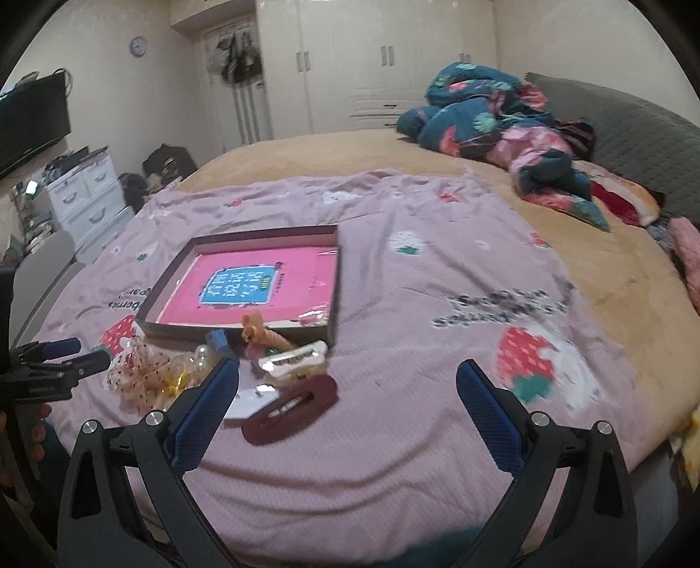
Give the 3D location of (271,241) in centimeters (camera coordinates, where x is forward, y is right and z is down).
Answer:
(47.8, -13.9, -8.4)

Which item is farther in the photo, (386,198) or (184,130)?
(184,130)

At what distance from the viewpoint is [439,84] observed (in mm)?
1031

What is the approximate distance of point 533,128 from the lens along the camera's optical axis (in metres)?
0.608

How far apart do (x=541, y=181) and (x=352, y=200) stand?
1.903ft

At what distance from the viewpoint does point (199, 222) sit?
587 mm

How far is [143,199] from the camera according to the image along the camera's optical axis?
136.0 centimetres

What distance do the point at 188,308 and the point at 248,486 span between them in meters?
0.292

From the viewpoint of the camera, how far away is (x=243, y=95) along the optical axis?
242.6 centimetres

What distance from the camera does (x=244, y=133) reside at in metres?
2.782

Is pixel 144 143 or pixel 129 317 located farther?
pixel 144 143

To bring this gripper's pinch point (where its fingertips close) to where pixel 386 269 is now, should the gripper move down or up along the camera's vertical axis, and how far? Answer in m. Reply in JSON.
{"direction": "up", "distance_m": 0.064}

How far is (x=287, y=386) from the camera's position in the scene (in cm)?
26.3

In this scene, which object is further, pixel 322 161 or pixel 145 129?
pixel 145 129

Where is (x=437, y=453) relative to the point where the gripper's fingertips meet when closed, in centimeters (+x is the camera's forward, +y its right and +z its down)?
(6.7, 7.9, 11.1)

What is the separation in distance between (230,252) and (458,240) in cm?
42.8

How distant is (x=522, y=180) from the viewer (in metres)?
0.611

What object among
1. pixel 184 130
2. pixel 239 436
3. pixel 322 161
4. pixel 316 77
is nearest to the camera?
pixel 239 436

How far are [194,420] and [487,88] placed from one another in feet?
4.471

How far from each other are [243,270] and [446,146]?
1.014 metres

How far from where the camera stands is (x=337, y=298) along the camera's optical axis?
36.8cm

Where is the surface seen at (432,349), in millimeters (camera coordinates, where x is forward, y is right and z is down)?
(288, 97, 71)

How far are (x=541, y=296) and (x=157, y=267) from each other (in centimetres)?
69.3

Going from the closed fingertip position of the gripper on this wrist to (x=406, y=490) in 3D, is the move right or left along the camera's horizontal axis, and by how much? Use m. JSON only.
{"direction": "right", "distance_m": 0.049}

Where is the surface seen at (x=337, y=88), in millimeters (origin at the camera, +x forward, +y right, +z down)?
(2055, -88, -1907)

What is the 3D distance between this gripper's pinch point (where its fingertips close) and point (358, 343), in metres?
0.183

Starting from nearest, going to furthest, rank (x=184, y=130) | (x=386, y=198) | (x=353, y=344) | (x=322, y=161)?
(x=353, y=344)
(x=386, y=198)
(x=322, y=161)
(x=184, y=130)
